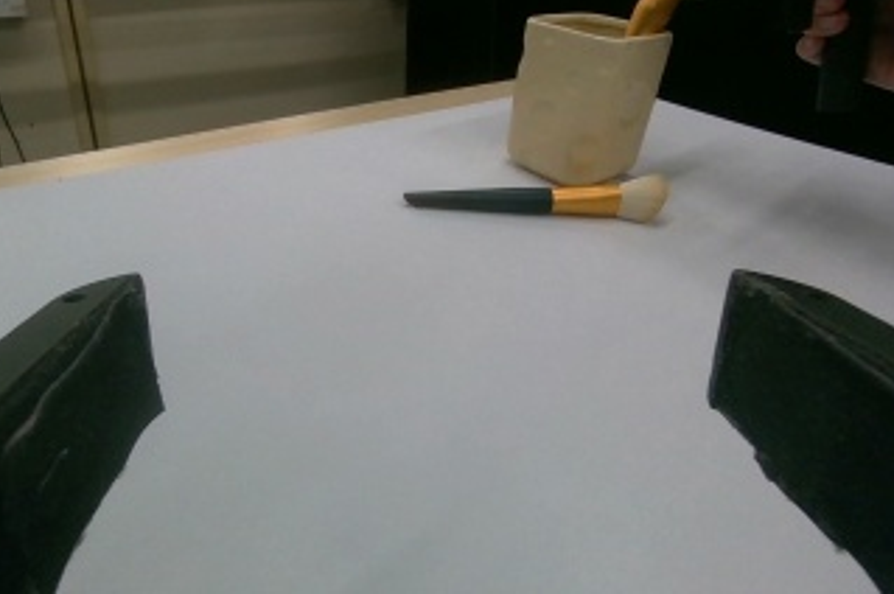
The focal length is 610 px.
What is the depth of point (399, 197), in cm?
42.0
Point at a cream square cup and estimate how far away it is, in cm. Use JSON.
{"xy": [589, 71], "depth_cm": 40.2}
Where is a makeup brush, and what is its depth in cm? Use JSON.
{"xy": [629, 200], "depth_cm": 40.0}
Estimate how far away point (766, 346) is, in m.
0.08
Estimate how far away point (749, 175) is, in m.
0.49
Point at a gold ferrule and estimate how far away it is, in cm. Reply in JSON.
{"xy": [589, 200], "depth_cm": 40.3}
